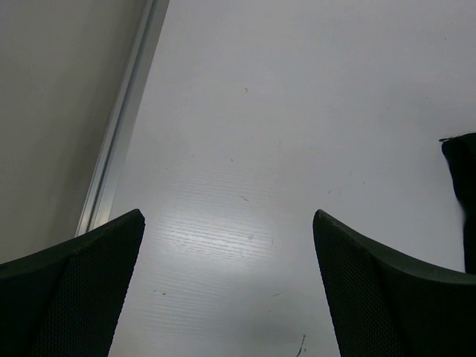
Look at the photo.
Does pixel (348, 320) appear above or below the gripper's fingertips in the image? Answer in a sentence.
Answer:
In the image, pixel (348, 320) is below the gripper's fingertips.
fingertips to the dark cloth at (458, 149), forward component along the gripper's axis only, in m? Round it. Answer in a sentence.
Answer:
The remaining forward travel before the fingers are even with the dark cloth at (458, 149) is 0.21 meters.
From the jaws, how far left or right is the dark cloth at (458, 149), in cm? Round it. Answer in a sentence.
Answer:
Taken left-right from the claw, the dark cloth at (458, 149) is located 31 centimeters right.
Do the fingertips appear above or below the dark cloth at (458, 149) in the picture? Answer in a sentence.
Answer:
The fingertips appear below the dark cloth at (458, 149) in the picture.
